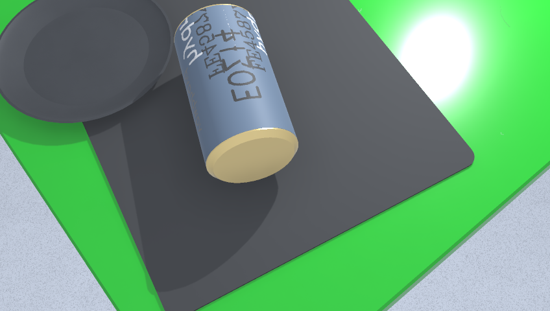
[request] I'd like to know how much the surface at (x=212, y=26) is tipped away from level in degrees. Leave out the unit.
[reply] 6
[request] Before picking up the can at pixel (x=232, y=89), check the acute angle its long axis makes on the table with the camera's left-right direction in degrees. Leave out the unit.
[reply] 74
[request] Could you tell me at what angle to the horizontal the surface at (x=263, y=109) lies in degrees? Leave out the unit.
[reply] 22
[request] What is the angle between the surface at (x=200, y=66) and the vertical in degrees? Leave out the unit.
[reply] 55
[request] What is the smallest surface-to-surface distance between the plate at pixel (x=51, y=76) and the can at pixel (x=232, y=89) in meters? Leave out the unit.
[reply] 0.014
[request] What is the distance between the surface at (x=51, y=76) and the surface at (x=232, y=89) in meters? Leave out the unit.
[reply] 0.182
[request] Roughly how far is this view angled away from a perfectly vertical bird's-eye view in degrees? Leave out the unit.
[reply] 29
